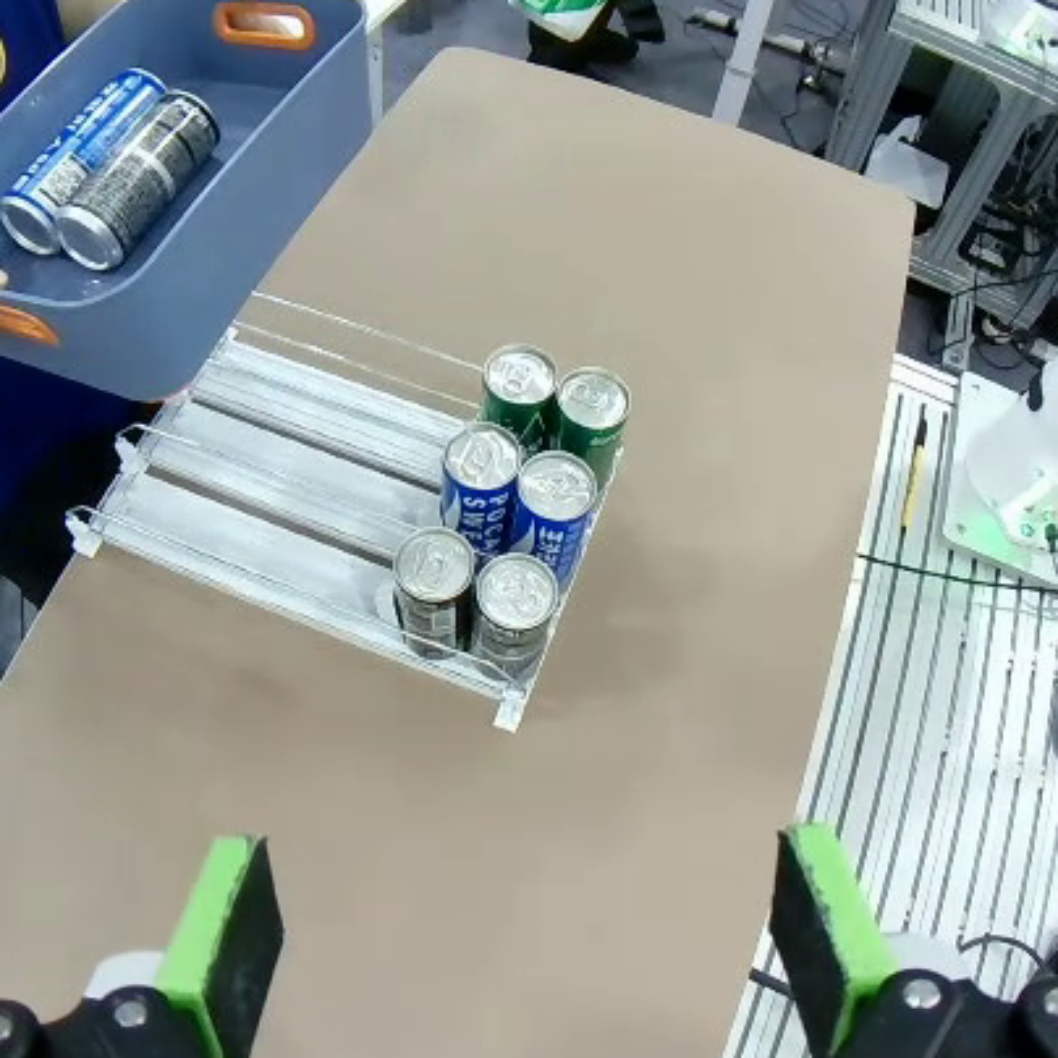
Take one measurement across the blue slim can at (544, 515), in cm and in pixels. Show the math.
Physical size ≈ 4.8 cm
Edge pixels: (517, 510), (589, 525)
Apparent size = √((589 - 517)² + (525 - 510)²) = 74 px
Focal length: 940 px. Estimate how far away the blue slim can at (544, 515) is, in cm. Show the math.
Distance = focal length · physical size / apparent size = 940 · 4.8 / 74 = 61.0 cm
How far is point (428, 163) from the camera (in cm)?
92.7
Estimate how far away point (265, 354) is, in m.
0.794
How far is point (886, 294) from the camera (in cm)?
91.5
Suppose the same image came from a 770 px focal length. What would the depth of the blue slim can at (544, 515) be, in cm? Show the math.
Distance = focal length · physical size / apparent size = 770 · 4.8 / 74 = 49.9 cm
